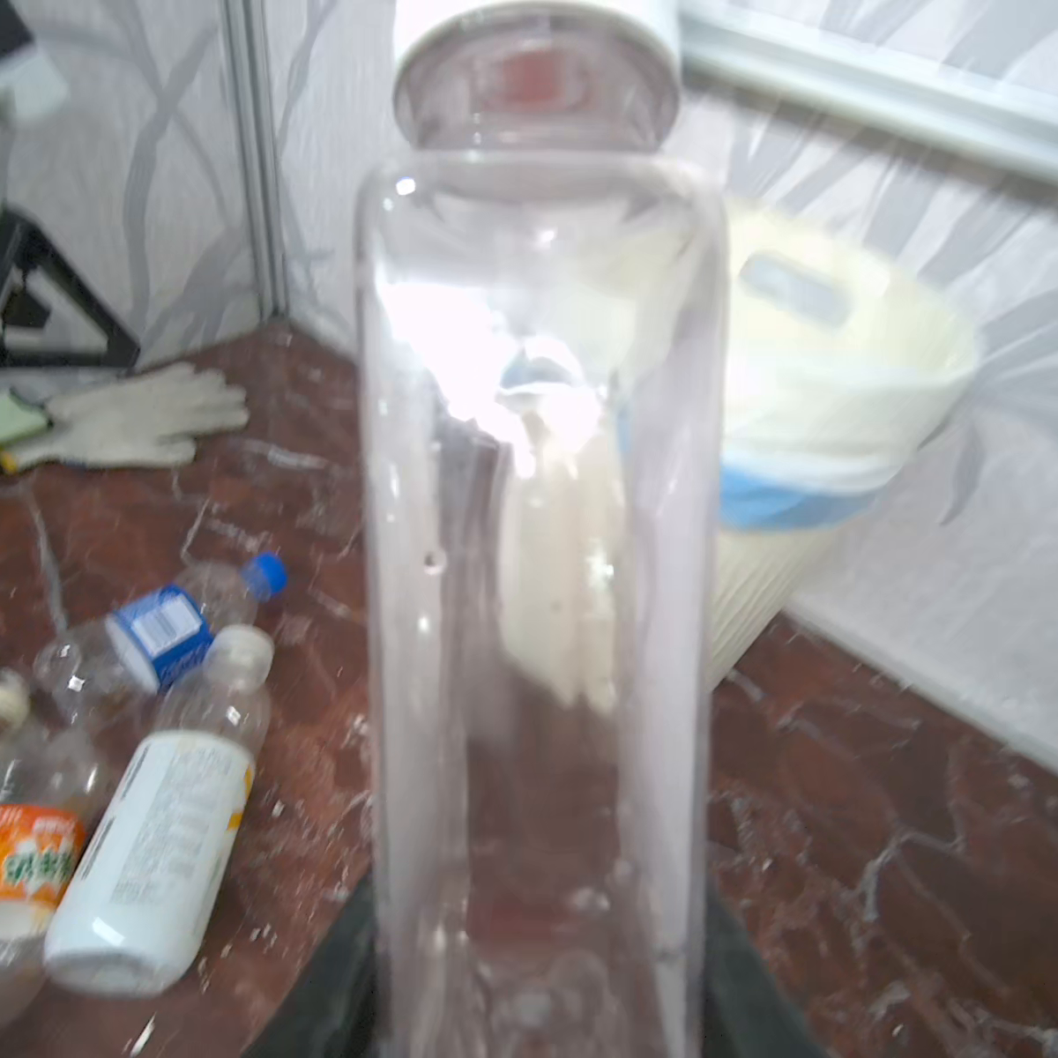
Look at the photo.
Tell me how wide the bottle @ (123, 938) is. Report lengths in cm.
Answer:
6
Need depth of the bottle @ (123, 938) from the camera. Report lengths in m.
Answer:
0.27
